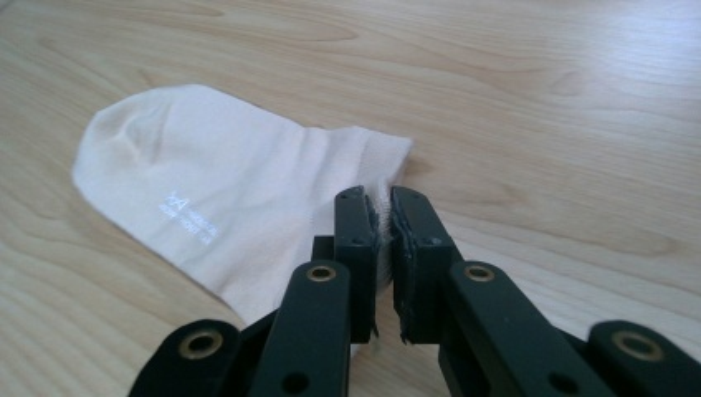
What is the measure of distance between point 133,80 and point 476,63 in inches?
7.83

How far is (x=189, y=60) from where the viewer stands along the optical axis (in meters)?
0.215

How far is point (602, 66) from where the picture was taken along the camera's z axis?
150 millimetres

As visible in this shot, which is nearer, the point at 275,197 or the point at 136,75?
the point at 275,197

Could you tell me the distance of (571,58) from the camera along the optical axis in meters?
0.155

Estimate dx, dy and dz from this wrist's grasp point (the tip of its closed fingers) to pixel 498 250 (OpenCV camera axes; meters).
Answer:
(0.043, 0.012, 0.013)

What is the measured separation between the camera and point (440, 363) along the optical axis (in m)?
0.078

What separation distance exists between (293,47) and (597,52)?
147 millimetres

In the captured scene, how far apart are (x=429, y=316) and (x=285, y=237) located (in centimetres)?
6.2

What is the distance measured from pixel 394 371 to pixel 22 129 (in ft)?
0.851

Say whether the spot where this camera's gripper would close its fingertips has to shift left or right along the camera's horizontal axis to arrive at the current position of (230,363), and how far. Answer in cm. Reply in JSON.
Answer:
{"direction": "left", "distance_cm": 2.6}

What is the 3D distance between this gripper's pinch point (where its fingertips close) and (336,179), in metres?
0.025

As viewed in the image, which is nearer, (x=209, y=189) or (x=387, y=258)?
(x=387, y=258)

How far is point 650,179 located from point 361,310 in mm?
116

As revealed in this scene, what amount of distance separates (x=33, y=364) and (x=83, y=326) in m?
0.023

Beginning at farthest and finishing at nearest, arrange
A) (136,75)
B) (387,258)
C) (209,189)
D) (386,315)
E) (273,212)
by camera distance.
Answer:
(136,75) → (209,189) → (273,212) → (386,315) → (387,258)

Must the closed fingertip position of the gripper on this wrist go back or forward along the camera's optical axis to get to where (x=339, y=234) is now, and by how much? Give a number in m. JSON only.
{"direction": "back", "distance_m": 0.033}

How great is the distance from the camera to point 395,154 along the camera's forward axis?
5.12 inches

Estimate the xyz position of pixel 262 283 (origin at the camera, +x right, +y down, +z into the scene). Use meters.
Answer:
(-0.029, 0.029, 0.120)

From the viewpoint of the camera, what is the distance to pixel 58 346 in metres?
0.146

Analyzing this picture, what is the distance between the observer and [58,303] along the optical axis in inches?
6.11

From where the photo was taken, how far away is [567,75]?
0.498 ft

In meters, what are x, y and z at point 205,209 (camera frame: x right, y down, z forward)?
(-0.060, 0.005, 0.149)

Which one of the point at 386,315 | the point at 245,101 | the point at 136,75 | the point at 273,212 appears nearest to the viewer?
the point at 386,315

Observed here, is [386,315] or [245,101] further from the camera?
[245,101]

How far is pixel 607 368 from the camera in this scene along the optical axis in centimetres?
5.4

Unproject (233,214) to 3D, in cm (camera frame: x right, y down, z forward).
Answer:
(-4.6, 0.6, 14.1)
